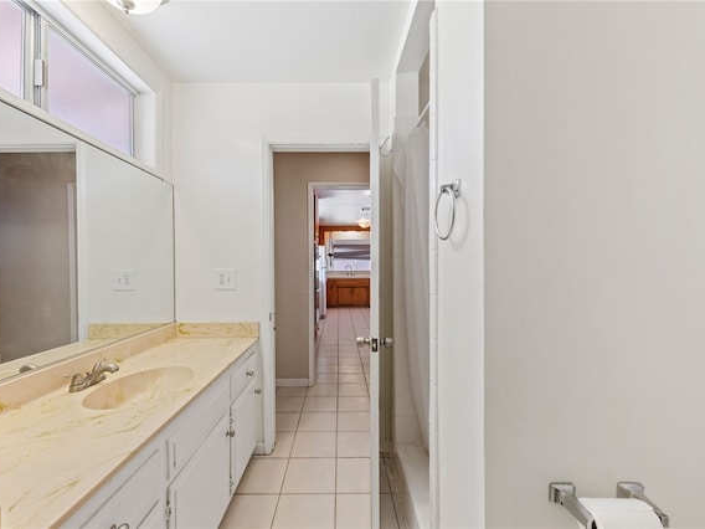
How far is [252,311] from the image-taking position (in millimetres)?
2074

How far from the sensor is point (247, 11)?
146 centimetres

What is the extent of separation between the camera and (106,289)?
5.02 ft

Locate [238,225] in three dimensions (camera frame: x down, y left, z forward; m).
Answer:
(-0.26, 0.77, 2.07)

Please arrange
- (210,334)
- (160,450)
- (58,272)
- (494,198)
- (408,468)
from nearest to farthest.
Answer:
(494,198)
(160,450)
(58,272)
(408,468)
(210,334)

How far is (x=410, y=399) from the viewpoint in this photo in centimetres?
187

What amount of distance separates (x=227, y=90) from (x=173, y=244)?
3.56 feet

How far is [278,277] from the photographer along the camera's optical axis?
3273mm

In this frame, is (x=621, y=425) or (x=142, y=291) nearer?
(x=621, y=425)

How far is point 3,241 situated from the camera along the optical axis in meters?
1.06

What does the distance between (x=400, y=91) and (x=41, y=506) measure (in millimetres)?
2171

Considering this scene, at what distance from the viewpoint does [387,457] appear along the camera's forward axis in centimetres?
193

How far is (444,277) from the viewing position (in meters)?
0.96

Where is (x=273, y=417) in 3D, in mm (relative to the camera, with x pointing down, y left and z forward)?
(1052, 548, 2135)

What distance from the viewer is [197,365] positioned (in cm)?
151

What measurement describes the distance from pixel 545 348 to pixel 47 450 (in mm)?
1283

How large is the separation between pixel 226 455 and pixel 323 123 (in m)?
2.00

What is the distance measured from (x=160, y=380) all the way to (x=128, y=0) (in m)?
1.63

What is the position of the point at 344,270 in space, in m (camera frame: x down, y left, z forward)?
(0.17, 0.29, 9.94)

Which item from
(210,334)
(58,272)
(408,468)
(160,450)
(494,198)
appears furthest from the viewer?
(210,334)

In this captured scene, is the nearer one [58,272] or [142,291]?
[58,272]

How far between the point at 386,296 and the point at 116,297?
1.49m

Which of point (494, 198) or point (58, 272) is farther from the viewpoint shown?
point (58, 272)
